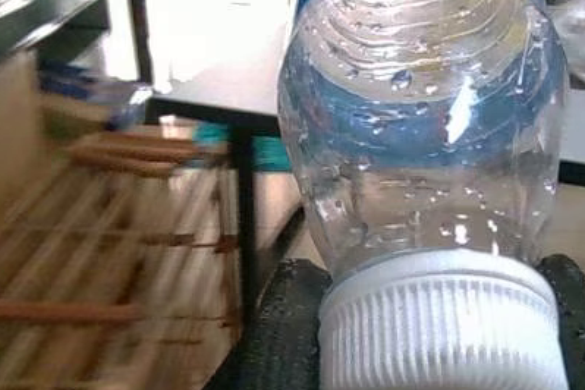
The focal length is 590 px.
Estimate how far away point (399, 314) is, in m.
0.07
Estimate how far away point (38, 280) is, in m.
0.64
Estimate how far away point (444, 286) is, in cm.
6.6
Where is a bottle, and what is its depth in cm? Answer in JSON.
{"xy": [400, 181], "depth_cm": 8.6}
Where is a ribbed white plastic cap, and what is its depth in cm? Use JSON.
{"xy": [443, 371], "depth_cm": 6.1}
